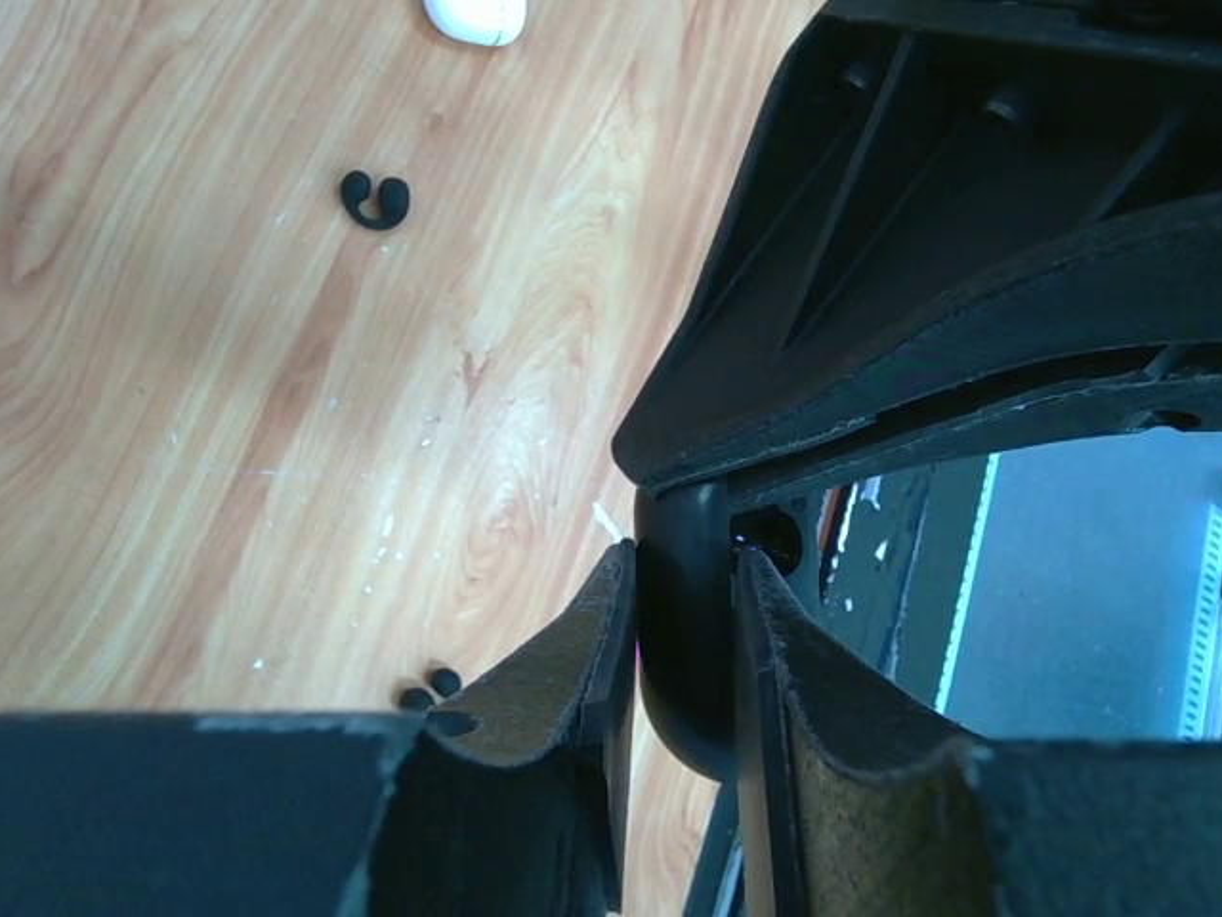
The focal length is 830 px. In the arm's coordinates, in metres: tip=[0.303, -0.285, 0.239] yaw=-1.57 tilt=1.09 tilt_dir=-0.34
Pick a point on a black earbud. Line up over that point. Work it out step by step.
Black earbud: at (358, 182)
Going straight down, the gripper lands at: (382, 552)
Offset right in the picture ≈ -0.020 m
Offset up in the picture ≈ 0.149 m
Picture right, in the arm's axes = (cos(yaw), sin(yaw)) = (cos(-1.57), sin(-1.57)) = (0.001, -1.000)
Picture up, in the arm's axes = (-sin(yaw), cos(yaw)) = (1.000, 0.001)
Move = offset right × picture right + offset up × picture up = -0.020 × (0.001, -1.000) + 0.149 × (1.000, 0.001) = (0.149, 0.020) m
Goal = tip + move = (0.303, -0.285) + (0.149, 0.020) = (0.452, -0.265) m
Length of the move = √(0.149² + 0.020²) = 0.150 m
Lined up before the move (within 0.02 m)? 0.150 ≥ 0.02, so no
